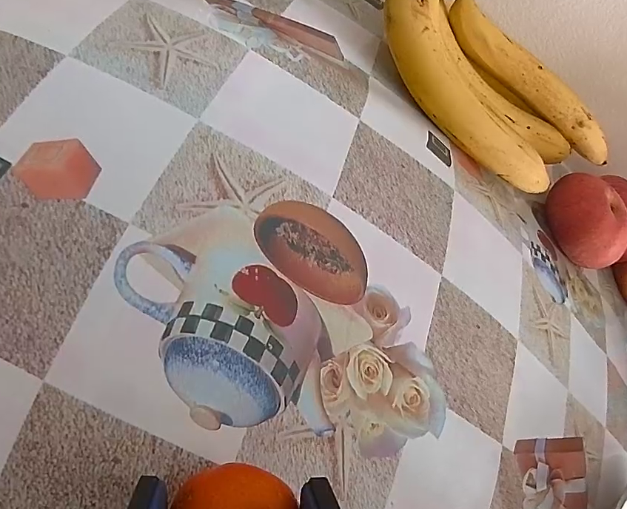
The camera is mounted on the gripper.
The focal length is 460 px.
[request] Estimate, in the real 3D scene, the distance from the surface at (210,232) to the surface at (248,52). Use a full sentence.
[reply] The real-world distance between the surface at (210,232) and the surface at (248,52) is approximately 11.2 cm.
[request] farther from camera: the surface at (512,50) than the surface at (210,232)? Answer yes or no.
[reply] Yes
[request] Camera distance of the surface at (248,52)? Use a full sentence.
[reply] The camera sees the surface at (248,52) at a depth of 21.7 cm.
